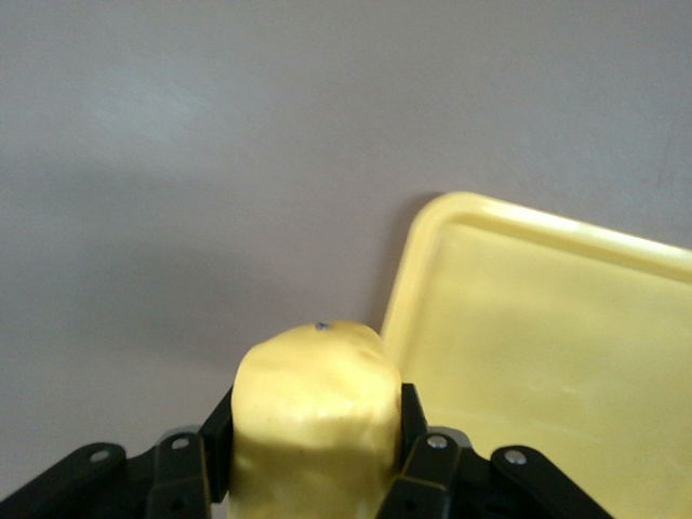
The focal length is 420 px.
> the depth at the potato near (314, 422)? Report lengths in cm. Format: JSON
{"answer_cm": 11.5}
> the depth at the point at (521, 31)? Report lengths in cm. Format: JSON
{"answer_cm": 28.9}
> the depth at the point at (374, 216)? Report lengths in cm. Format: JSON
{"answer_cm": 31.9}
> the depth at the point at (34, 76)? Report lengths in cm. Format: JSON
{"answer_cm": 31.5}
